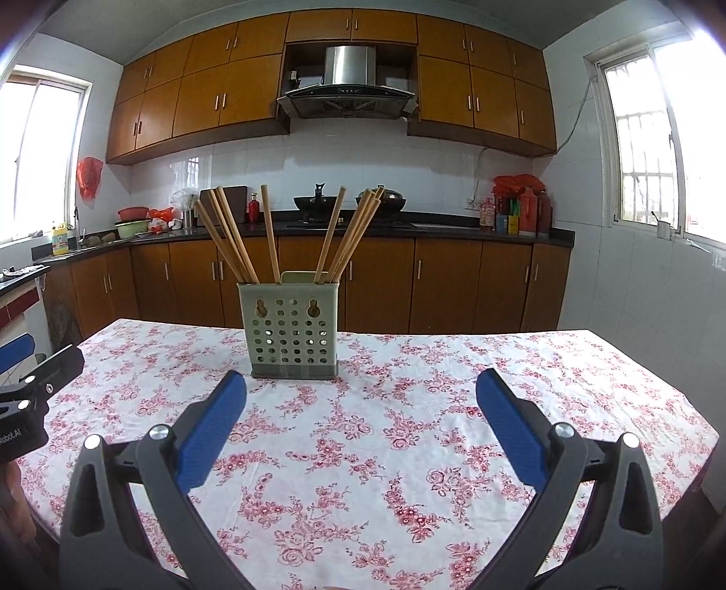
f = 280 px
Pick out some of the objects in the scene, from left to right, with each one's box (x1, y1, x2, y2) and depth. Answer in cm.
- red plastic bag: [148, 207, 174, 223]; 177.3 cm
- wooden chopstick: [195, 200, 245, 283]; 30.7 cm
- wooden chopstick: [210, 189, 251, 283]; 30.3 cm
- green plastic utensil holder: [238, 271, 338, 380]; 35.3 cm
- red bottle: [248, 192, 260, 224]; 184.4 cm
- stainless steel range hood: [278, 46, 418, 119]; 131.0 cm
- black wok: [294, 183, 337, 217]; 156.7 cm
- wooden chopstick: [331, 189, 383, 282]; 28.8 cm
- black wok: [356, 189, 406, 216]; 159.7 cm
- red plastic bag: [492, 184, 516, 197]; 183.9 cm
- red plastic bag: [493, 176, 520, 193]; 177.6 cm
- red plastic bag: [514, 174, 546, 193]; 172.6 cm
- red bottle: [519, 188, 538, 237]; 159.4 cm
- red bottle: [537, 192, 553, 237]; 165.2 cm

